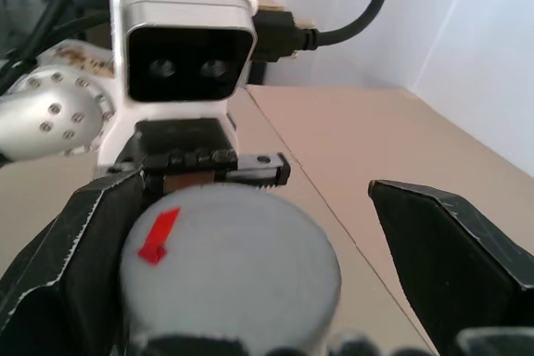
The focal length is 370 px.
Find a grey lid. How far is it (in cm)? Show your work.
Position in the image: (248, 272)
Endpoints: (124, 248), (339, 291)
Apparent span = sqrt((339 - 124)**2 + (291 - 248)**2) = 219 px
Real span ~ 4.7 cm
Distance = focal length * real span / apparent span = 370 * 4.7 / 219 = 7.9 cm
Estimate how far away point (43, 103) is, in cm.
19.2
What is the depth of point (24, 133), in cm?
19.7
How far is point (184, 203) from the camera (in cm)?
8.8
